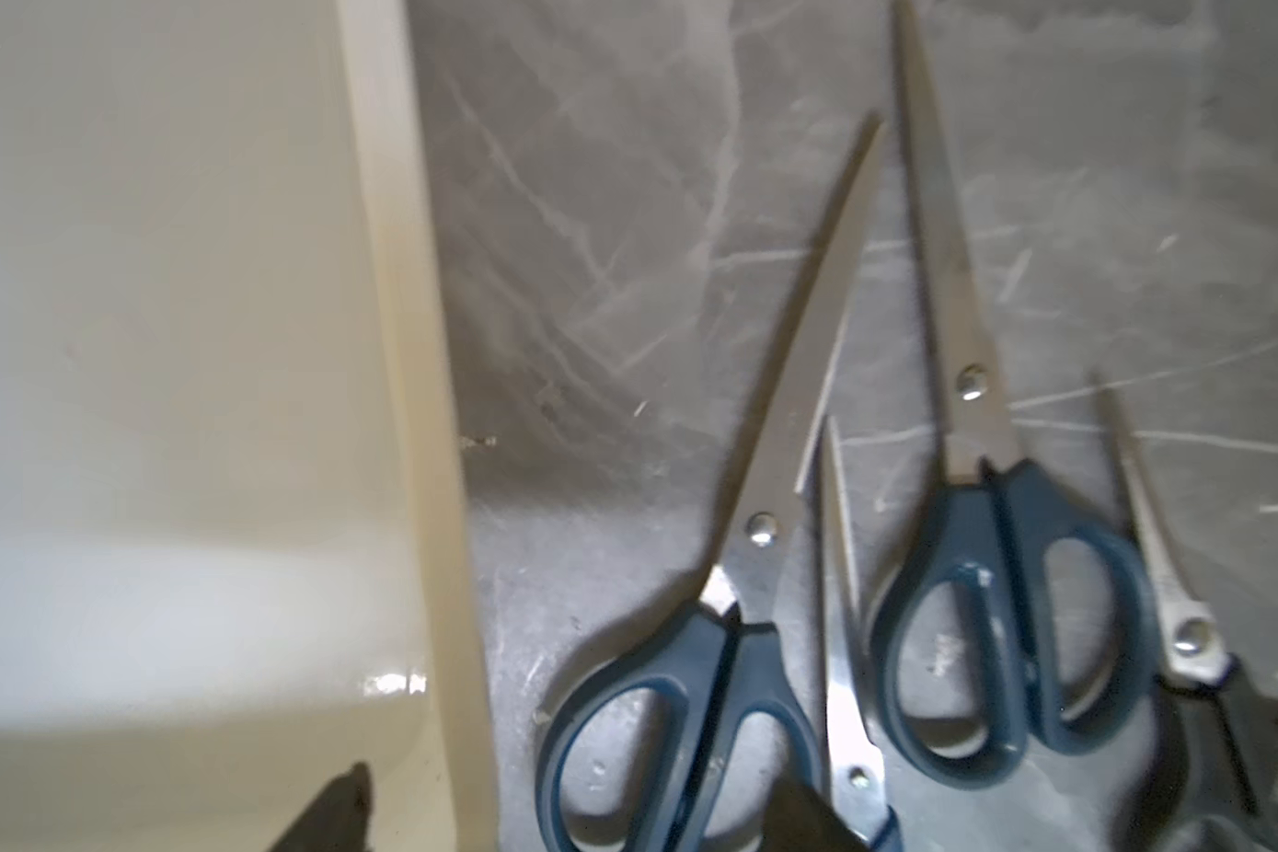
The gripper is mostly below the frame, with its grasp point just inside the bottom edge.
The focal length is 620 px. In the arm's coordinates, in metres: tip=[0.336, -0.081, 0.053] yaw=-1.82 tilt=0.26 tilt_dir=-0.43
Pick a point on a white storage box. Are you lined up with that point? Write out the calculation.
White storage box: pixel (51, 408)
Going straight down, the gripper lands at: (546, 651)
Error right in the picture ≈ -0.102 m
Error up in the picture ≈ 0.055 m
Picture right, in the arm's axes = (cos(yaw), sin(yaw)) = (cos(-1.82), sin(-1.82)) = (-0.247, -0.969)
Picture up, in the arm's axes = (-sin(yaw), cos(yaw)) = (0.969, -0.247)
Move = error right × picture right + error up × picture up = -0.102 × (-0.247, -0.969) + 0.055 × (0.969, -0.247) = (0.078, 0.085) m
Goal = tip + move = (0.336, -0.081) + (0.078, 0.085) = (0.414, 0.004) m
Distance to move = √(0.078² + 0.085²) = 0.115 m
Lined up (within 0.02 m)? 0.115 ≥ 0.02, so no
